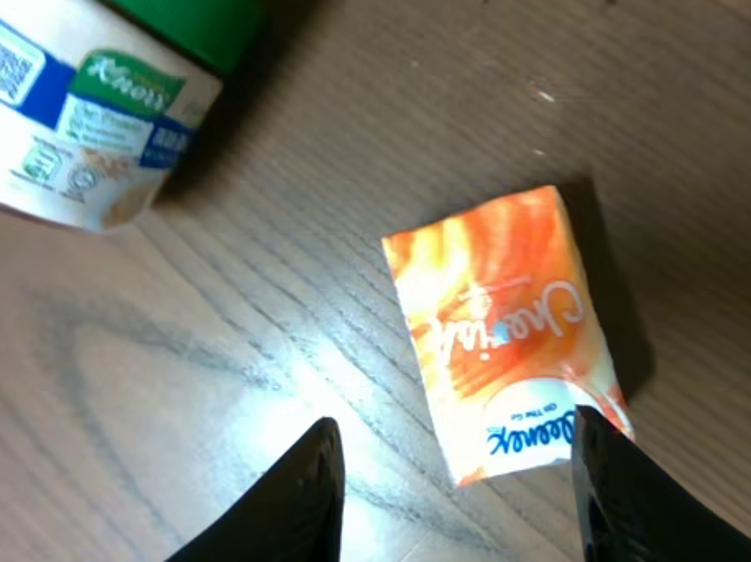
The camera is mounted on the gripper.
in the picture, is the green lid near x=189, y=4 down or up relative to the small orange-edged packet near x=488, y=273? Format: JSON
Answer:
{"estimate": "up"}
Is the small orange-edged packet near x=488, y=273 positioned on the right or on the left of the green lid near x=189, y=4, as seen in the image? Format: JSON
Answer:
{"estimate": "right"}
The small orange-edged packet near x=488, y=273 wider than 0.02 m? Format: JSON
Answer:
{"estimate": true}
